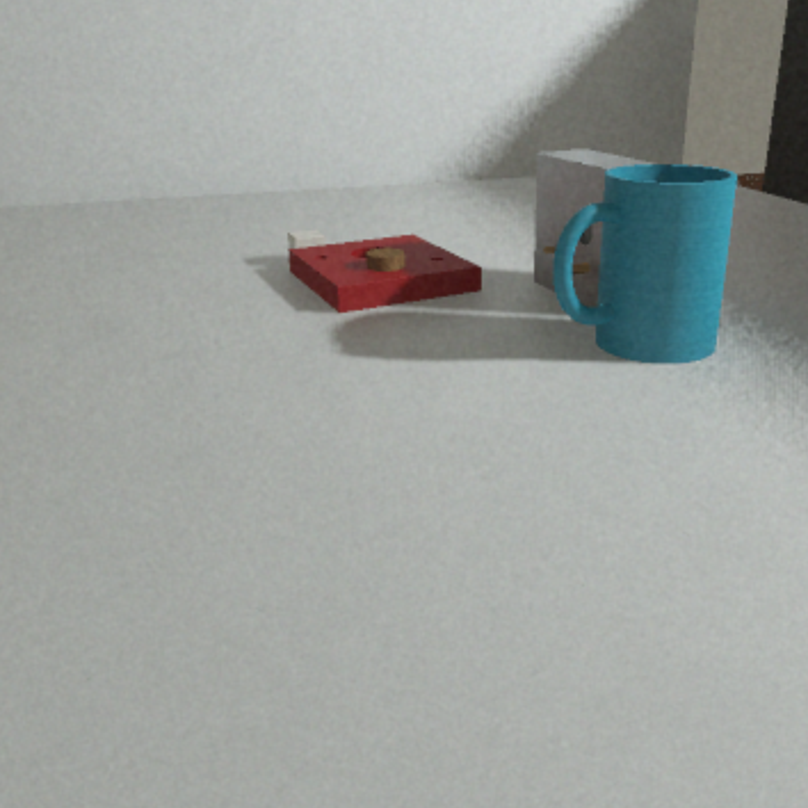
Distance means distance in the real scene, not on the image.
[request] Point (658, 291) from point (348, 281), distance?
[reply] 21 cm
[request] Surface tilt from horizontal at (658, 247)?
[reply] 90 deg
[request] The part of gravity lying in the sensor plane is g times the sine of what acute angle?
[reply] 65 deg
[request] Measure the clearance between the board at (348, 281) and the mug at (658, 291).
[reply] 11 cm
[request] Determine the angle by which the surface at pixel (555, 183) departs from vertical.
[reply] 0 deg
